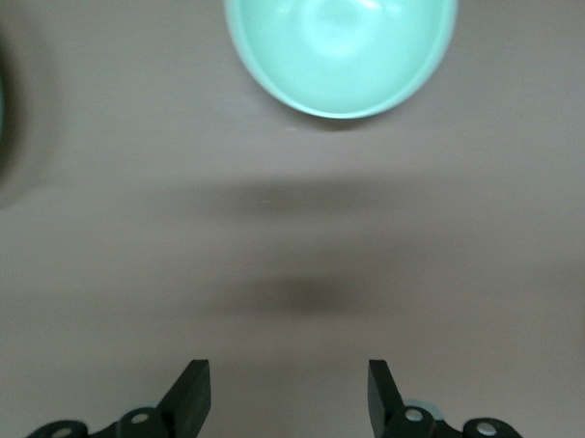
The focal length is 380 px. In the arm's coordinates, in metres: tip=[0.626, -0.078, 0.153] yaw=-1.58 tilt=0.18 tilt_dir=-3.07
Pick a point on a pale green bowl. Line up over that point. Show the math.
Pale green bowl: at (340, 53)
Where the gripper would land: (296, 258)
Offset right in the picture ≈ 0.038 m
Offset up in the picture ≈ 0.158 m
Picture right, in the arm's axes = (cos(yaw), sin(yaw)) = (cos(-1.58), sin(-1.58)) = (-0.009, -1.000)
Picture up, in the arm's axes = (-sin(yaw), cos(yaw)) = (1.000, -0.009)
Move = offset right × picture right + offset up × picture up = 0.038 × (-0.009, -1.000) + 0.158 × (1.000, -0.009) = (0.158, -0.039) m
Target = tip + move = (0.626, -0.078) + (0.158, -0.039) = (0.784, -0.117) m
Length of the move = √(0.158² + (-0.039)²) = 0.163 m
Already lined up (within 0.02 m)? 0.163 ≥ 0.02, so no
